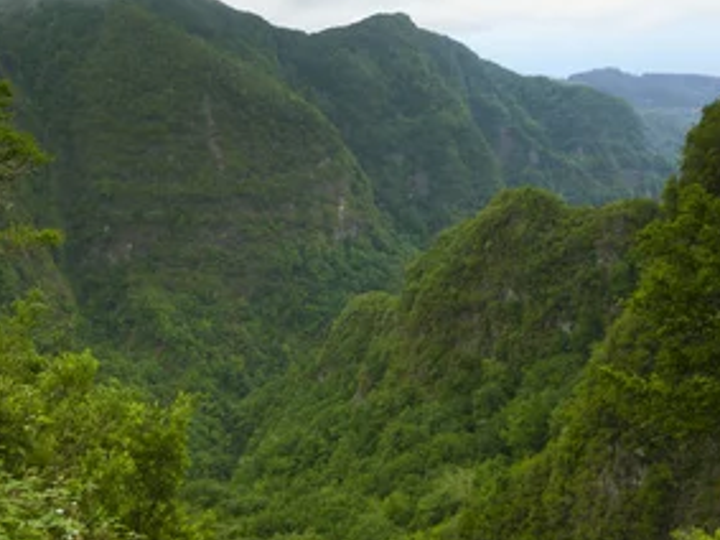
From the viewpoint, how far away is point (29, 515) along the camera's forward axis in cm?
479

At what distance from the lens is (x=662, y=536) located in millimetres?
36670

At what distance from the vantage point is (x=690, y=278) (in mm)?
18504

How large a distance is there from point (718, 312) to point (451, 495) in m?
65.7

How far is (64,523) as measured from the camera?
14.8 feet

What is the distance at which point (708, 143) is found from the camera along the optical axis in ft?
131

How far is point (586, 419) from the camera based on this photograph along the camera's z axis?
49.5 metres

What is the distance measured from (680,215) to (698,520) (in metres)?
19.0

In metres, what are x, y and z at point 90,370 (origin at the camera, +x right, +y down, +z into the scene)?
(-6.13, 2.23, 15.86)

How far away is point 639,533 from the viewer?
1512 inches

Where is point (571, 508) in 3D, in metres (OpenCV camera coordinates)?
(12.78, 14.55, 47.72)

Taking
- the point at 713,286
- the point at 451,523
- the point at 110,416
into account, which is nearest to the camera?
the point at 110,416

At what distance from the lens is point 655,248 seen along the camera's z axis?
1928 cm

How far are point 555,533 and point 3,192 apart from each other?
40.4 m

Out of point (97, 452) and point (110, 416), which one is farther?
point (110, 416)

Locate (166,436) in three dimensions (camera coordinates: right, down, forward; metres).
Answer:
(-4.31, 3.61, 15.72)

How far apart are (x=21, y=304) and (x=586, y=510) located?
38270 mm

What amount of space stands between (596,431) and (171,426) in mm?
37783

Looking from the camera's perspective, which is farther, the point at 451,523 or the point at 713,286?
the point at 451,523

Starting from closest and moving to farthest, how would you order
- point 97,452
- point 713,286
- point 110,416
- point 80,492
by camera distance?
1. point 80,492
2. point 97,452
3. point 110,416
4. point 713,286

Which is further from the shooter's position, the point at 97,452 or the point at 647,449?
the point at 647,449

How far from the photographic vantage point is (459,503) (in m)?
77.6

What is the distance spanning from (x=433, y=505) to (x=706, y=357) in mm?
65197
